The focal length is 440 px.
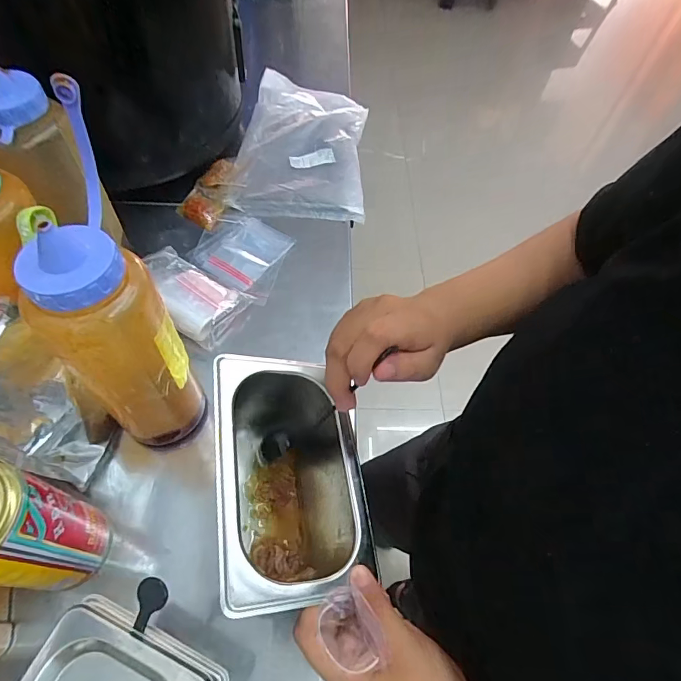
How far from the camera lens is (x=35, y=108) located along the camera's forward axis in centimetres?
37.3

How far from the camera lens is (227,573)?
0.261 metres

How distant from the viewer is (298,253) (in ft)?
1.886

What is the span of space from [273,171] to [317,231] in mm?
110

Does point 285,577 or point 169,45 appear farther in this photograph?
point 169,45

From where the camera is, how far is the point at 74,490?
38.4cm

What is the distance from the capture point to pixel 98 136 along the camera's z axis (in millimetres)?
569

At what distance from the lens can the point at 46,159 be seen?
396 millimetres

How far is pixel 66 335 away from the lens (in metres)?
0.273

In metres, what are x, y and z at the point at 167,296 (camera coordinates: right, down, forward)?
(-0.198, -0.049, 0.497)

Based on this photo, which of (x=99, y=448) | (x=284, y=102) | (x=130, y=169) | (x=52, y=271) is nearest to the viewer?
(x=52, y=271)

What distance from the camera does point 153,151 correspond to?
0.612 m

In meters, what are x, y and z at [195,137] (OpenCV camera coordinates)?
(-0.211, -0.292, 0.642)

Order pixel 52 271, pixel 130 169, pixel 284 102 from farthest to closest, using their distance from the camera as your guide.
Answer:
pixel 284 102, pixel 130 169, pixel 52 271

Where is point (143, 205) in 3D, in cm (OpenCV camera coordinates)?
(-27.4, -18.6, 61.0)

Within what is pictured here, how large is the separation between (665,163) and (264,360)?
1.083 ft

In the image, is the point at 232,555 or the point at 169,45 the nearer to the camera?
the point at 232,555

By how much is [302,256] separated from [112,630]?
0.438 m

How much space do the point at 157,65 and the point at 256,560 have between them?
25.46 inches

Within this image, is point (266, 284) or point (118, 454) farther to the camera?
point (266, 284)

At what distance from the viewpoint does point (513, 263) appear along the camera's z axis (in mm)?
378

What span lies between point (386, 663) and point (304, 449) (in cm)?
18.3

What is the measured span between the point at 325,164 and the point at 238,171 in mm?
125
